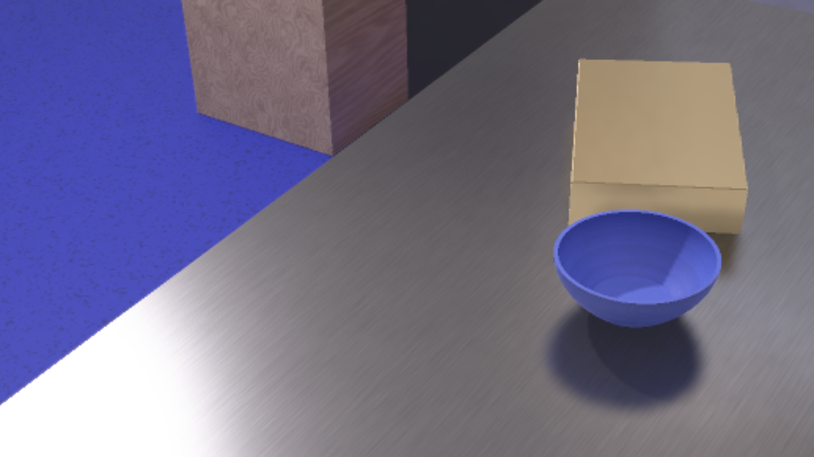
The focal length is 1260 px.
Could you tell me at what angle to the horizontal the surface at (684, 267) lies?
51°.

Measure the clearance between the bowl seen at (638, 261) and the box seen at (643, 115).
4.0 cm.

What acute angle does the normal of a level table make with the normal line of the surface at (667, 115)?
0°.

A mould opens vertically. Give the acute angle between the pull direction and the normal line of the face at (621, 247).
52°.

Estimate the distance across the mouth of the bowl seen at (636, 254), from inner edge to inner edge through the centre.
9.5 cm.

